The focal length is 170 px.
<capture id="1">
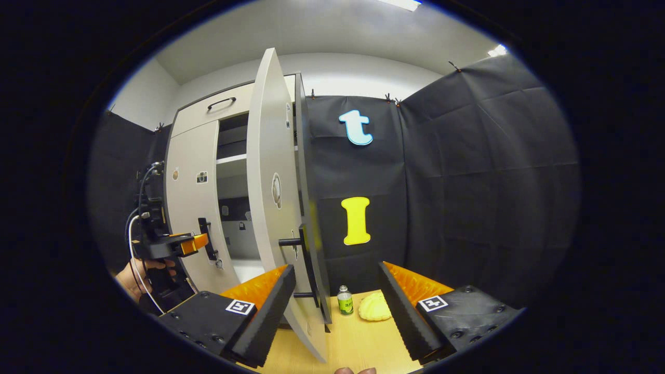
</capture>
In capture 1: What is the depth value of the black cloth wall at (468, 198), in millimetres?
614 mm
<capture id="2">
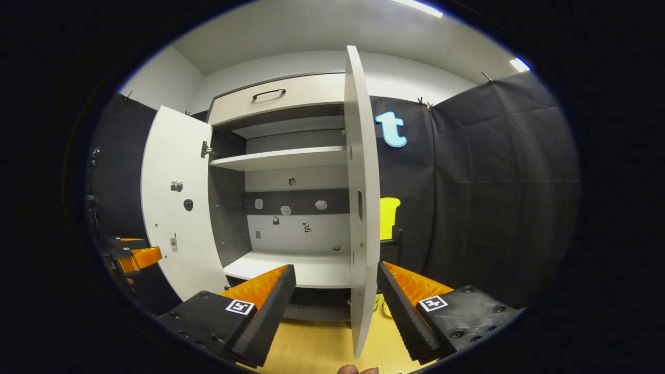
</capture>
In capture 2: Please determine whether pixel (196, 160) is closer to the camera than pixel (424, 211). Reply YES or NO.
YES
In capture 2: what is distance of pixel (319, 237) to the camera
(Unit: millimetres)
755 mm
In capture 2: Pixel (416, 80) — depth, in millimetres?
1035 mm
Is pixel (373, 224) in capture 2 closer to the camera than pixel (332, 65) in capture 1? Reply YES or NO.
YES
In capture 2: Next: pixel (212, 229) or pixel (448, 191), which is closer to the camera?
pixel (212, 229)
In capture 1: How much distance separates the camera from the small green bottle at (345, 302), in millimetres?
572 mm
